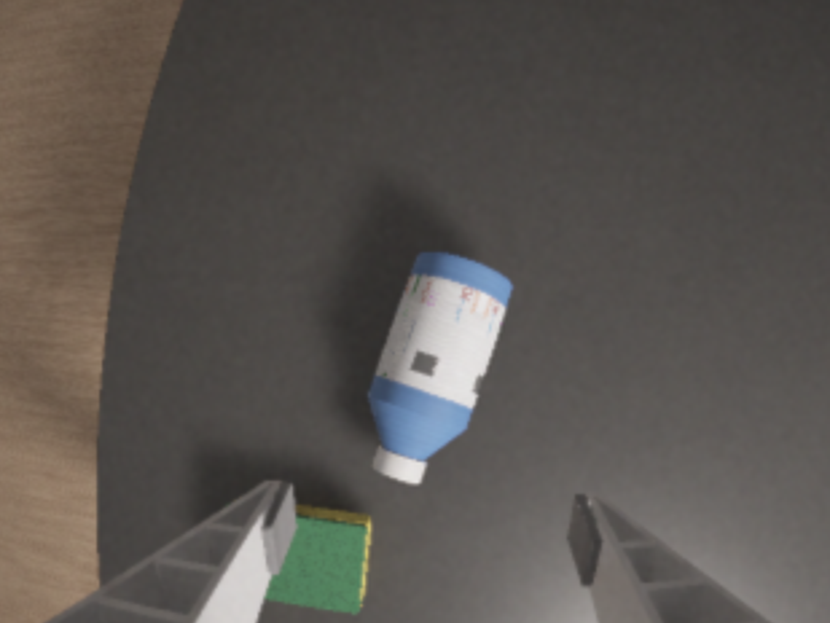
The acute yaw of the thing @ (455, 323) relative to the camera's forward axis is 17°.
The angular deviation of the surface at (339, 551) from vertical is 90°.
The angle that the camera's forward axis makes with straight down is 9°.
